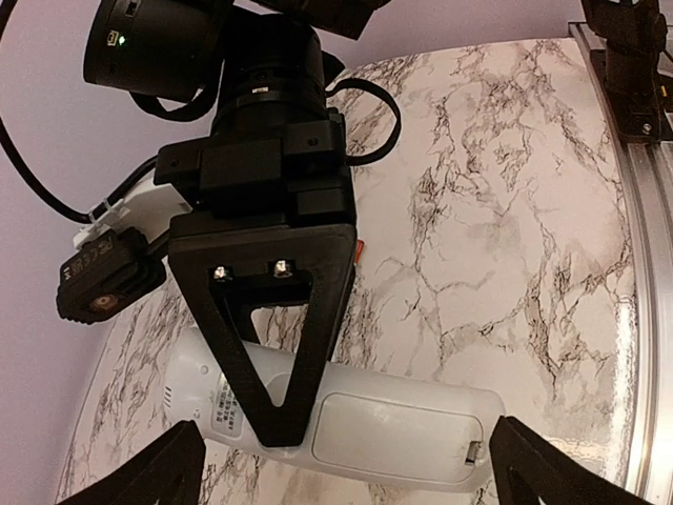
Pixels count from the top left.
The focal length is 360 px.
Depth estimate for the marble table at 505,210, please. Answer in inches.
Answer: Roughly 12.5 in
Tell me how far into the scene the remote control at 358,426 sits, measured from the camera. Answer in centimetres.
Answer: Roughly 11.8 cm
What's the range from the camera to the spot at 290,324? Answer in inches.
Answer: Roughly 14.3 in
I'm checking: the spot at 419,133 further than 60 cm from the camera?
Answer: No
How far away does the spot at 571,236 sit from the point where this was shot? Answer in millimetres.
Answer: Roughly 273 mm
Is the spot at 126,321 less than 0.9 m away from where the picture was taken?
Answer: Yes
